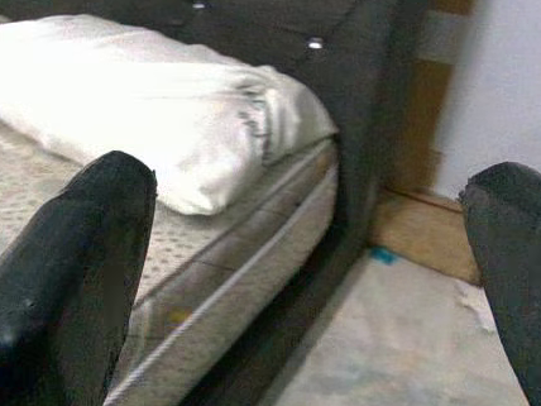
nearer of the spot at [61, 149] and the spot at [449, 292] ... spot at [61, 149]
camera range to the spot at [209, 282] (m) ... 0.699
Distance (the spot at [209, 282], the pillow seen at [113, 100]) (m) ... 0.301
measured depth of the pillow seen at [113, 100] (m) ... 0.746
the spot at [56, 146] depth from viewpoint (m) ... 0.806
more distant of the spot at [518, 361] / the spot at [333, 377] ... spot at [333, 377]
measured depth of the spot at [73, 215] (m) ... 0.072
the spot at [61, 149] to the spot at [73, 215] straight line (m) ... 0.794
